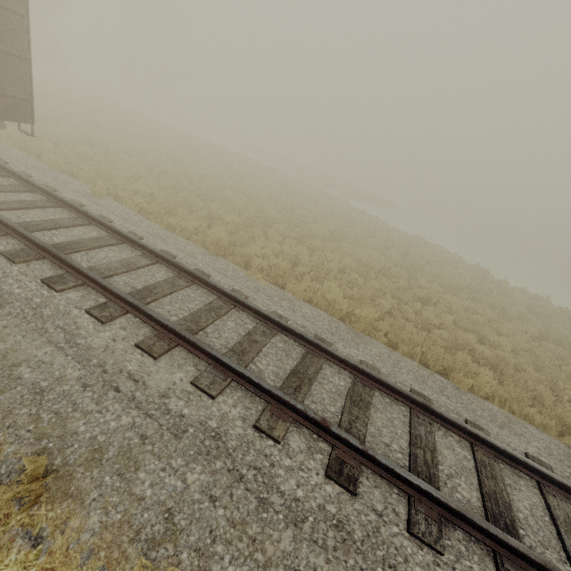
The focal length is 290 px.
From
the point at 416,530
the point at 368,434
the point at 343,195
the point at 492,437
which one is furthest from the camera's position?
the point at 343,195

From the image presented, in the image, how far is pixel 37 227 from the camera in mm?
5594

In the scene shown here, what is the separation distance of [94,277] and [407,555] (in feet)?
17.9

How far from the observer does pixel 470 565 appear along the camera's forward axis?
300 cm

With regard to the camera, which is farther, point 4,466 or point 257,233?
point 257,233

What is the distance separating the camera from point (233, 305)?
5.55 meters

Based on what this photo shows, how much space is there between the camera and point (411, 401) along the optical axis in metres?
4.76

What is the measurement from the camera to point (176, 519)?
264cm

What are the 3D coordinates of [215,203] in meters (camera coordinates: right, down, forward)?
(-2.94, -3.43, 11.98)

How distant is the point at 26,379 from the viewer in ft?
10.7

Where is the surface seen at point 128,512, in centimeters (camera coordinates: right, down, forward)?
(-141, 205, 258)

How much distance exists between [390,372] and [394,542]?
288 cm

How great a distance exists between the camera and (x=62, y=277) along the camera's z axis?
4605 mm

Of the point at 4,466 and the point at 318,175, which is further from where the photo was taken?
the point at 318,175

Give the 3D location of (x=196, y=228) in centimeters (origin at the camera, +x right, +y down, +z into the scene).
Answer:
(-309, -197, 992)

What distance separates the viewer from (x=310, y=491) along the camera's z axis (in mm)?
3123

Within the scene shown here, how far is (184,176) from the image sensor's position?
14.1m

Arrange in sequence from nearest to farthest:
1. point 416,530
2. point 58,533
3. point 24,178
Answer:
1. point 58,533
2. point 416,530
3. point 24,178

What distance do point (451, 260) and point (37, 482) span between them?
21.6 m

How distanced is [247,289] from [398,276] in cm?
788

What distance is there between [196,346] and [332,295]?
4629 millimetres

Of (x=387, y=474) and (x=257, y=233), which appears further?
(x=257, y=233)
